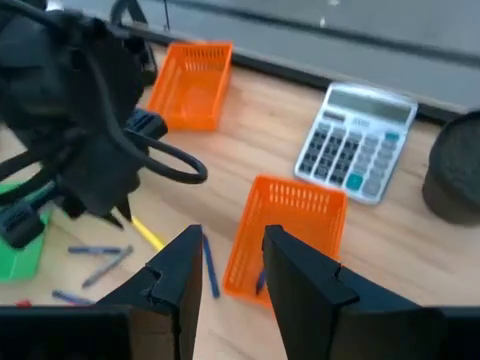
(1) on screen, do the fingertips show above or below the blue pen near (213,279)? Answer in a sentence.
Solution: In the picture, the fingertips are above the blue pen near (213,279).
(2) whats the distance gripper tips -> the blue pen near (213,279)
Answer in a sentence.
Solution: The blue pen near (213,279) is located 33.3 cm from the end effector's fingertips.
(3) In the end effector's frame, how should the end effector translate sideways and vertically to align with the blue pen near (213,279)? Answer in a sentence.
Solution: Aligning the claw with the blue pen near (213,279) in the gripper frame takes 0.1 cm to the left and 21.2 cm down.
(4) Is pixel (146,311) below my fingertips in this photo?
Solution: Yes.
